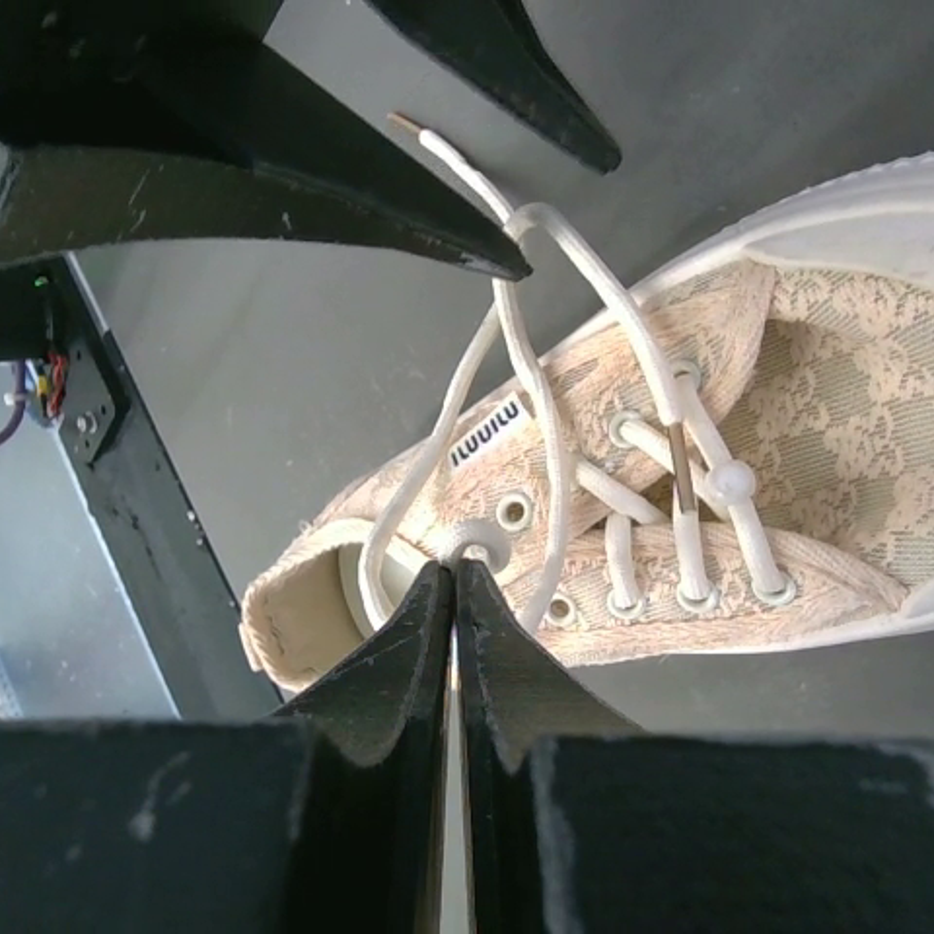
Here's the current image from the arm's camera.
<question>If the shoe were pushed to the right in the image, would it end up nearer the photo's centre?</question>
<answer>no</answer>
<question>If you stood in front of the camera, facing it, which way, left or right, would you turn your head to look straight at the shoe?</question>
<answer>left</answer>
